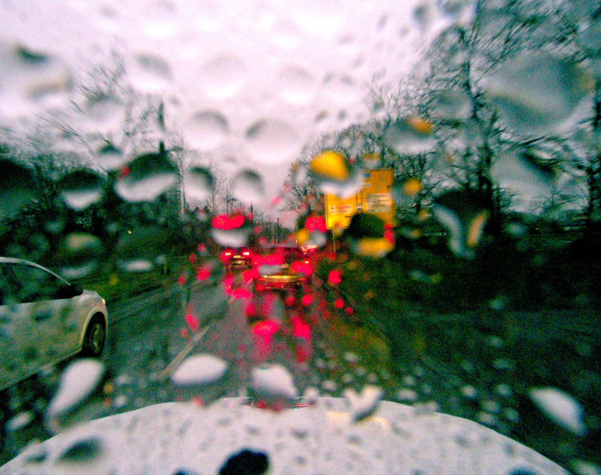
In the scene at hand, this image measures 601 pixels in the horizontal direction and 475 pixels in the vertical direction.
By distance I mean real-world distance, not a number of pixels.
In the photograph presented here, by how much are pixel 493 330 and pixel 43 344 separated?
21.4 feet

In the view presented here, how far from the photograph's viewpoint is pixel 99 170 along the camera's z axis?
43.4 ft

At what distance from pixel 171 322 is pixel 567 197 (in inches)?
944

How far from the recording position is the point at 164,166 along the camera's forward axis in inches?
755

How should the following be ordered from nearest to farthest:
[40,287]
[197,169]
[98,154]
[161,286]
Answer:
1. [40,287]
2. [98,154]
3. [161,286]
4. [197,169]

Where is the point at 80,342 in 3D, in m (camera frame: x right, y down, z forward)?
(-2.78, 1.31, 4.80)

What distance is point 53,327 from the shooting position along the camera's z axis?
168 inches

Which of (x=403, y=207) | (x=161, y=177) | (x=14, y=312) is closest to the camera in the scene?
(x=14, y=312)

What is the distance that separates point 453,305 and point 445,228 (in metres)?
11.6

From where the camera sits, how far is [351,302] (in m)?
10.6

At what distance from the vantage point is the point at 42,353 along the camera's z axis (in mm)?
4035

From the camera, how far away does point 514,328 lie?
6.91m

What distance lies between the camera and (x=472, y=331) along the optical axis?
6912 millimetres

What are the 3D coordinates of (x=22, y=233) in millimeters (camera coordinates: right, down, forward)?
(-31913, -459, 43164)

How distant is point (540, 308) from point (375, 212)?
1257 centimetres

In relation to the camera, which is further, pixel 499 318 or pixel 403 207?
pixel 403 207

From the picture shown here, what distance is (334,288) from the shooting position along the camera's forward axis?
11.5 metres

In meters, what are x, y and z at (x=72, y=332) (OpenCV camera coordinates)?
(-2.70, 1.10, 4.48)

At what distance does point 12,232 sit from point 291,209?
38.0 m

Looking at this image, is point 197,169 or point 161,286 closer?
point 161,286

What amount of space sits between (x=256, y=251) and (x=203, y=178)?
14418 millimetres

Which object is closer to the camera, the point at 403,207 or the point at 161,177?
the point at 161,177

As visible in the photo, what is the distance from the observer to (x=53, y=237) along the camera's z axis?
158 ft
